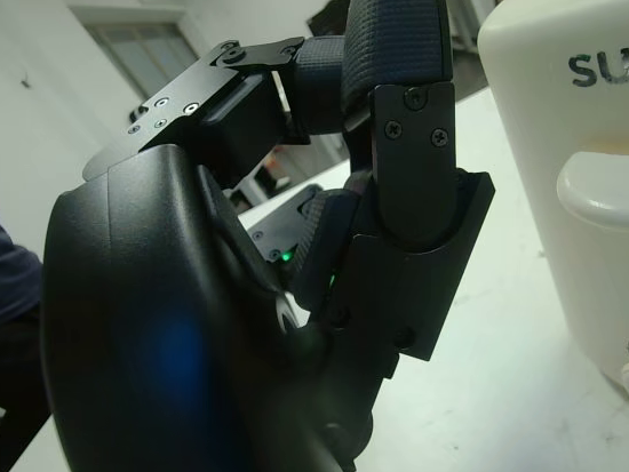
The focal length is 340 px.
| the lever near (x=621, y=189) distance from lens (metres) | 0.076 |
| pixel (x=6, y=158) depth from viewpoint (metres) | 2.024 |
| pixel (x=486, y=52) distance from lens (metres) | 0.109 |
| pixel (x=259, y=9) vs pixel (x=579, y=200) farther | pixel (x=259, y=9) |
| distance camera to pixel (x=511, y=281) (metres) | 0.237 |
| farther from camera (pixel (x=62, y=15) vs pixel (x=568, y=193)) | pixel (x=62, y=15) |
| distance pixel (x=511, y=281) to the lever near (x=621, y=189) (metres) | 0.179 |
